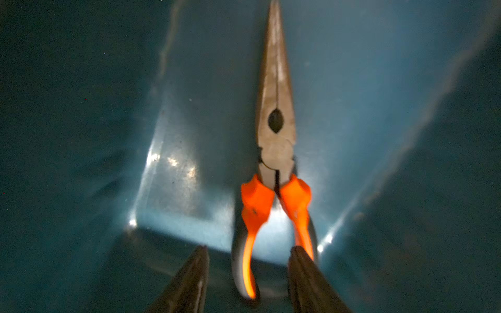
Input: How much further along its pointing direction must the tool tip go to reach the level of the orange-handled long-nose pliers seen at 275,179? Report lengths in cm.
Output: 1.6 centimeters
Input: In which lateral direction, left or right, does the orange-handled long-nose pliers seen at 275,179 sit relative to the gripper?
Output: right
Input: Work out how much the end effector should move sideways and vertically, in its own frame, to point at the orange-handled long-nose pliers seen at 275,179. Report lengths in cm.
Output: right: 1.4 centimeters; up: 3.5 centimeters
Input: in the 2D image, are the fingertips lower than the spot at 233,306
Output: no
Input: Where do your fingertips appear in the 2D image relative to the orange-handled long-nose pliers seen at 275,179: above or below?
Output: below
